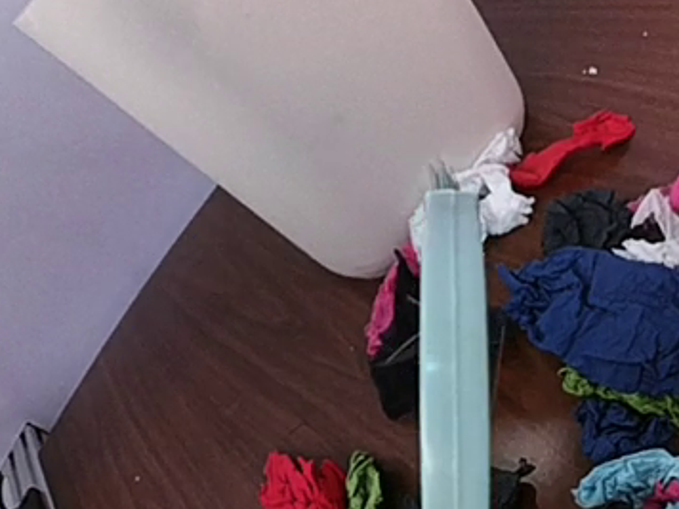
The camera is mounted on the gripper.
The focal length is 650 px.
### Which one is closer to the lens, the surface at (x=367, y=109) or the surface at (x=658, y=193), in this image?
The nearer one is the surface at (x=658, y=193).

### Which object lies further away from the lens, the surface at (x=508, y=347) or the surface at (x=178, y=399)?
the surface at (x=178, y=399)

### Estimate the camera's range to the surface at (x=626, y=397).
It's about 25.1 cm away.

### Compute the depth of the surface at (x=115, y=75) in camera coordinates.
Approximately 29.4 cm.

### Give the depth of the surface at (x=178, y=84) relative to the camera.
Its depth is about 29.7 cm.

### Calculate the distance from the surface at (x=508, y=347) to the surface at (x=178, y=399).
Just about 28.6 cm.

